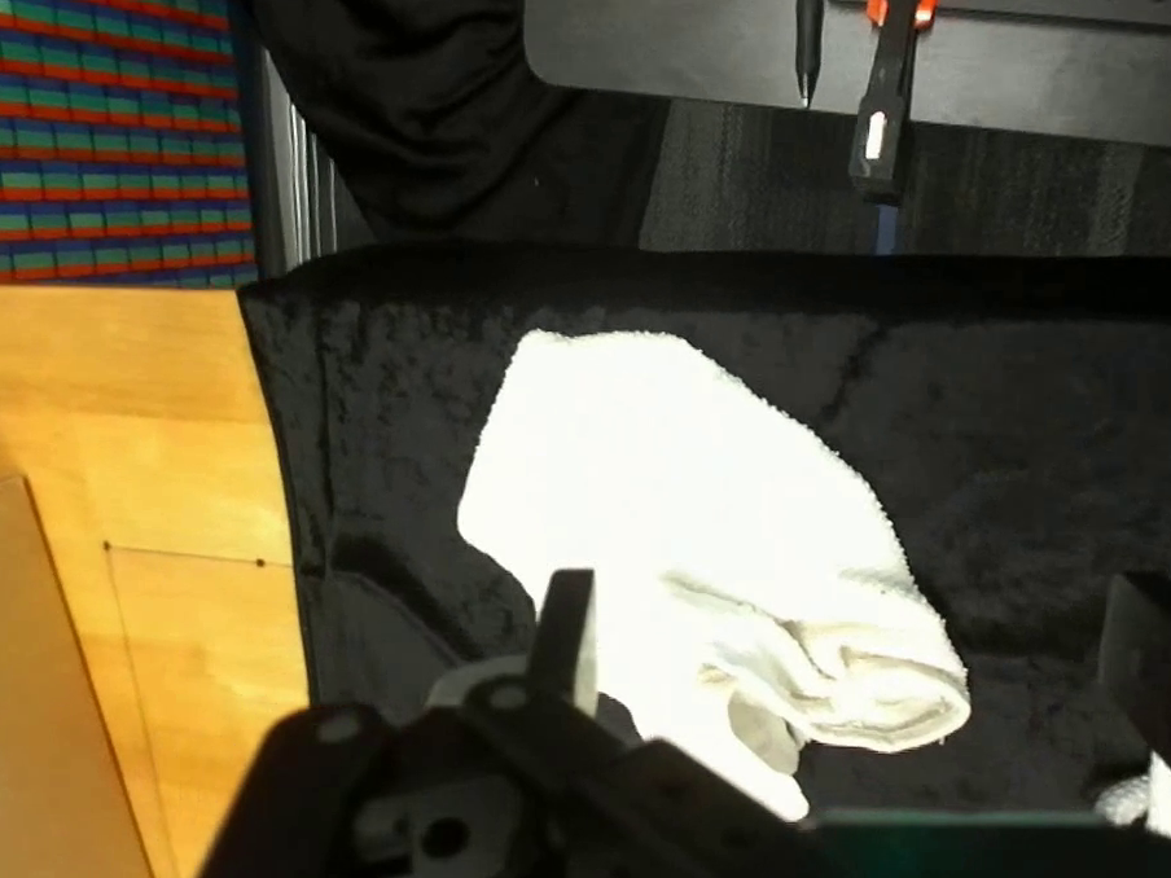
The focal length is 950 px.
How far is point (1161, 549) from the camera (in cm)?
37.7
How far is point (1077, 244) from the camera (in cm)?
121.2
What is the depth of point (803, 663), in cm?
39.4
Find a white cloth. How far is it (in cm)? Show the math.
Pixel: (650, 481)
Endpoints: (518, 346), (878, 750)
Size in the image = sqrt((878 - 518)**2 + (750 - 346)**2) = 541 px
Physical size ~ 23.5 cm
Distance = focal length * physical size / size in the image = 950 * 23.5 / 541 = 41.3 cm
